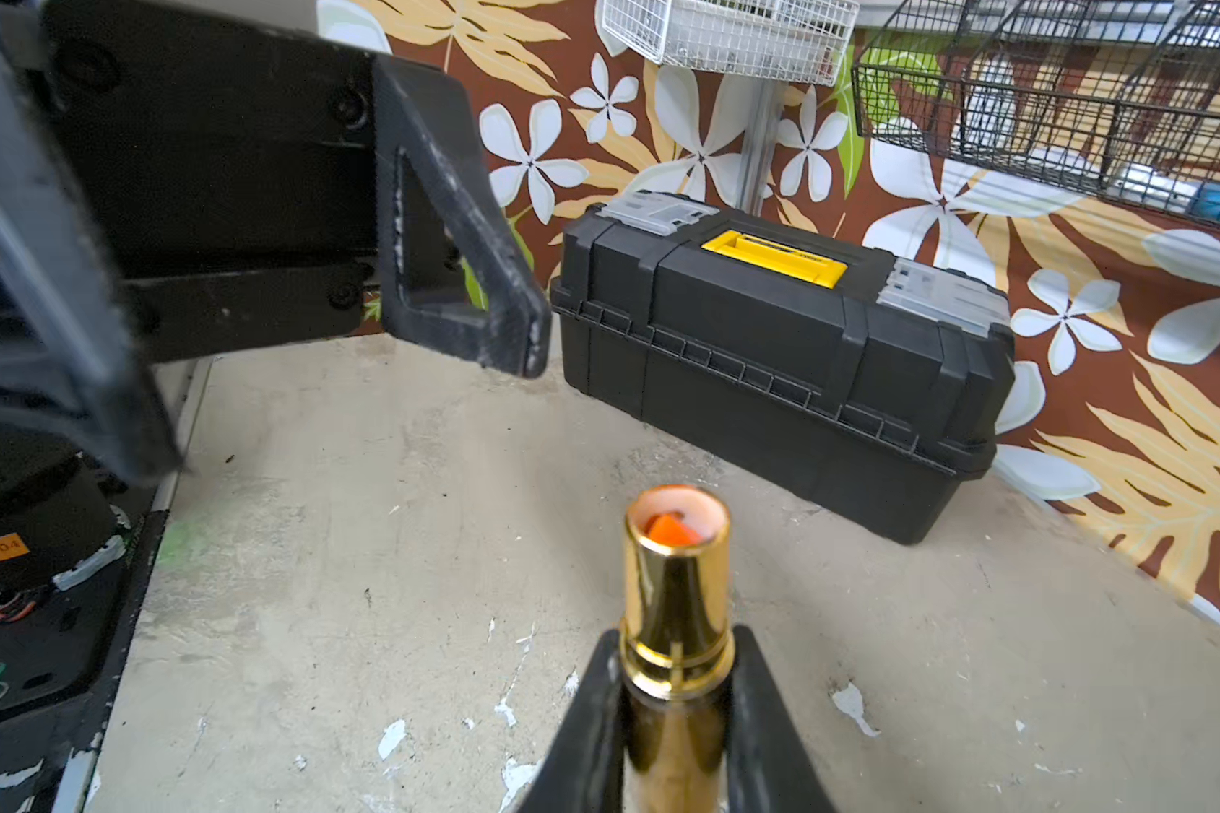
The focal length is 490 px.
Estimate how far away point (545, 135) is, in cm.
62.2
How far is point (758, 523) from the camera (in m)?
0.426
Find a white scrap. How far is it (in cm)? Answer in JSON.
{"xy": [848, 700], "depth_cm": 31.6}
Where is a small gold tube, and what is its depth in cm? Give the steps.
Position in the image: (675, 627)
Endpoints: (620, 649), (733, 649)
Size in pixels = 733 - 620 = 113 px
Real size ≈ 1.8 cm
Depth = focal length × real size / size in pixels = 490 × 1.8 / 113 = 7.8 cm
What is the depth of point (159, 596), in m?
0.313
